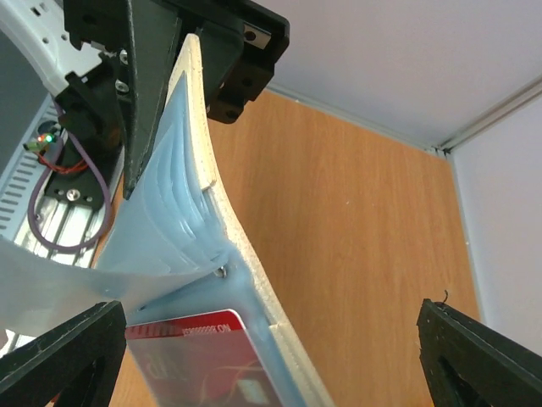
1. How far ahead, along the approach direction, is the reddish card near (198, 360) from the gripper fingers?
6 mm
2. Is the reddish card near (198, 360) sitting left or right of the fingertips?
left
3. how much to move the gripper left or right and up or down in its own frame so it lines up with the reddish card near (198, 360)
24 mm to the left, then 26 mm down
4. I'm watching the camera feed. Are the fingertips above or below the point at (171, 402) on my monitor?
above
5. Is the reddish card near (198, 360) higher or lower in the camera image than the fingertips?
lower
